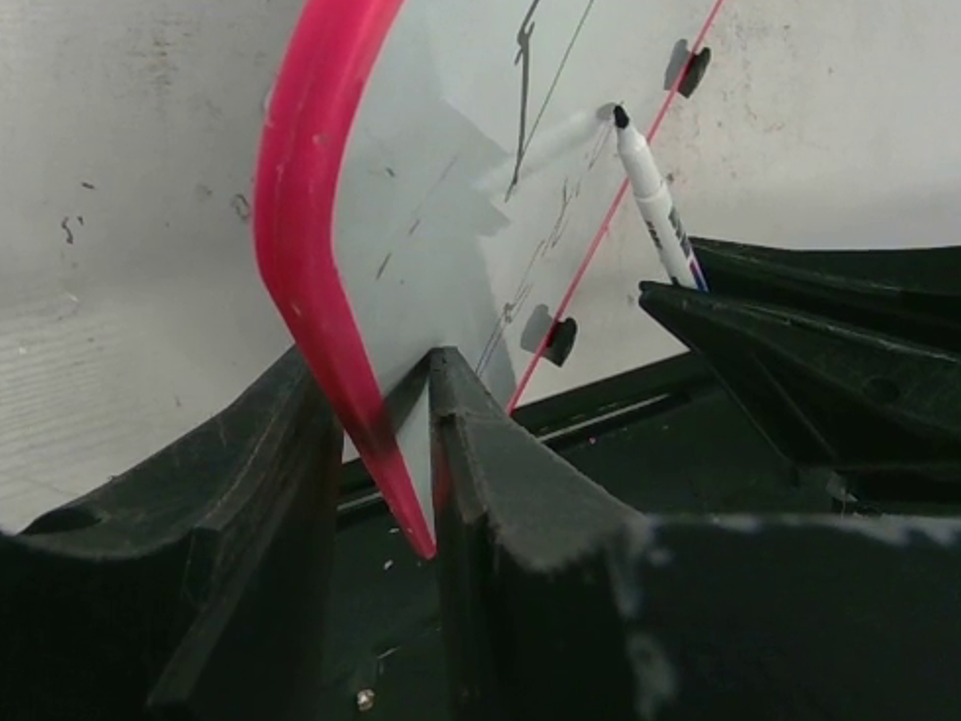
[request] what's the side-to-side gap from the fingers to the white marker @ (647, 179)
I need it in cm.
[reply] Looks like 7.5 centimetres to the right.
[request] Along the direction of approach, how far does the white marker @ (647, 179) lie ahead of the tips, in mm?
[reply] Approx. 97 millimetres.
